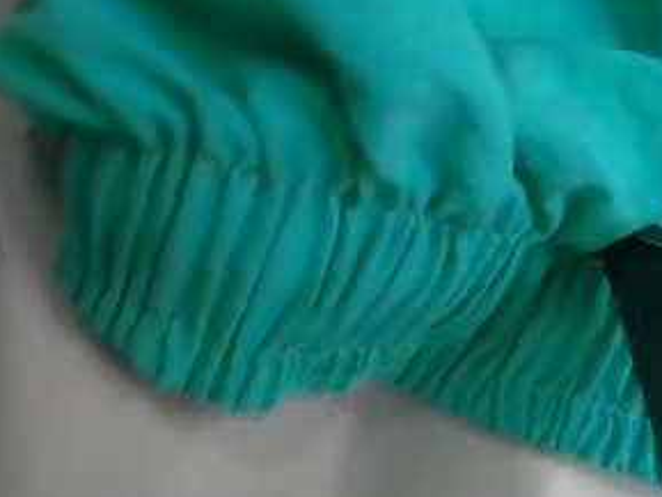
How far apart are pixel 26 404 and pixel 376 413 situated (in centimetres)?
4.2

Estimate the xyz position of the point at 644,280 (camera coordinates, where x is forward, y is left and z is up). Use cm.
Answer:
(9.1, -3.0, -0.3)

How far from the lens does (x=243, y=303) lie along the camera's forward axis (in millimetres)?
88

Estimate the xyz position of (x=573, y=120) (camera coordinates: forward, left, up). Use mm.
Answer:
(90, -24, 13)

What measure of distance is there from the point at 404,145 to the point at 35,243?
1.68 inches

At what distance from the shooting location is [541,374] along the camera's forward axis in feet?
0.359

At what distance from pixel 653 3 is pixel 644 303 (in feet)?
0.144

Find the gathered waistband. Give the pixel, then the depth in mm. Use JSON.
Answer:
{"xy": [314, 285], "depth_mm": 87}

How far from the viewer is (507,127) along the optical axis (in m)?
0.085

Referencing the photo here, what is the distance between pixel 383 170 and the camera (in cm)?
8.1

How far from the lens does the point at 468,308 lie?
3.89 inches

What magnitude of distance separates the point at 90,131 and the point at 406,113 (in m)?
0.030

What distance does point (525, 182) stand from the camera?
89mm

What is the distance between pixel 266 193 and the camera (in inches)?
3.23

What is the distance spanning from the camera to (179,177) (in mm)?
81
